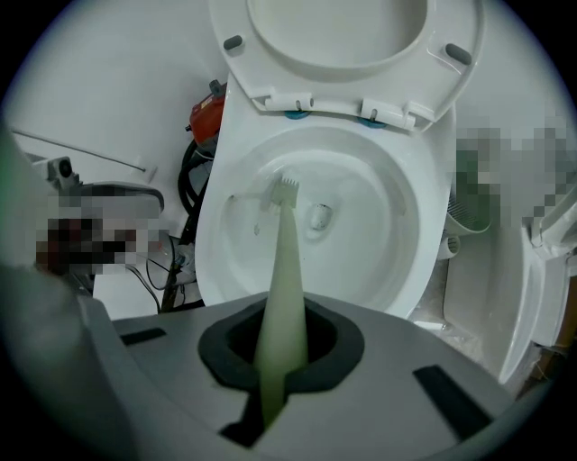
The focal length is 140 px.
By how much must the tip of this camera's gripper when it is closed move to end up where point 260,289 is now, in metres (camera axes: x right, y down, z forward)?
(-0.046, 0.067, 0.138)

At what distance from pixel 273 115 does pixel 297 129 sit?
69mm

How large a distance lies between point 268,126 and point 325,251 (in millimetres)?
305

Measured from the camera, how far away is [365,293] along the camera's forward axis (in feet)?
0.618

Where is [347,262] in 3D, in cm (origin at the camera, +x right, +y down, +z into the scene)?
(12.1, 7.2, 25.9)

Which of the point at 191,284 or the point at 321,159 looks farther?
the point at 191,284

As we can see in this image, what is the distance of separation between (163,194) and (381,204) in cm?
81.3

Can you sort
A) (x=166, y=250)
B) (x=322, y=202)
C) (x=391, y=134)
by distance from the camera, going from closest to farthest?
(x=391, y=134), (x=322, y=202), (x=166, y=250)

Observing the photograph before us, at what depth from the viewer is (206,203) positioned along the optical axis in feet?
0.734

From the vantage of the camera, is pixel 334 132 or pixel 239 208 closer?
pixel 334 132

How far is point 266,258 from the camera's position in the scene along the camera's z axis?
0.287 metres

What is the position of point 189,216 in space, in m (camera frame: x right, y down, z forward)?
(-0.539, -0.058, 0.654)

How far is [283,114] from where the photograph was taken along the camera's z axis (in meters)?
0.229

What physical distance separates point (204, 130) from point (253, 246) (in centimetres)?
42.0

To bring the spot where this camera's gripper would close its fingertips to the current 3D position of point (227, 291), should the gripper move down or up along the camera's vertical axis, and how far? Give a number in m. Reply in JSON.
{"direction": "down", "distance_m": 0.056}

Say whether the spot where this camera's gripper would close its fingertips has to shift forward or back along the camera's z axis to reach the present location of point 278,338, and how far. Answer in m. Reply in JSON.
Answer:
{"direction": "back", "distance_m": 0.051}

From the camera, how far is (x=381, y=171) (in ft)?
0.682

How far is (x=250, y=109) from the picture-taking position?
0.770 feet

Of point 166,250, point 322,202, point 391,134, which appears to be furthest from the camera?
point 166,250

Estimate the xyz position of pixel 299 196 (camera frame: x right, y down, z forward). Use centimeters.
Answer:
(3.4, -8.8, 38.5)

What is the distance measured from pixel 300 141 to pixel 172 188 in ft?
2.129

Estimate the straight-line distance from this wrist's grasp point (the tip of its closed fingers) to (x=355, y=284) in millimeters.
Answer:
175

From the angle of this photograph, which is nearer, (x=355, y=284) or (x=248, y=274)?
(x=355, y=284)

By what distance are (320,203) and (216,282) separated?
1.152 feet

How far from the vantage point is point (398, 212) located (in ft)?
0.645

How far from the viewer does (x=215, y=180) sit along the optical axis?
0.230 m

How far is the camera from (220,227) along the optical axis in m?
0.234
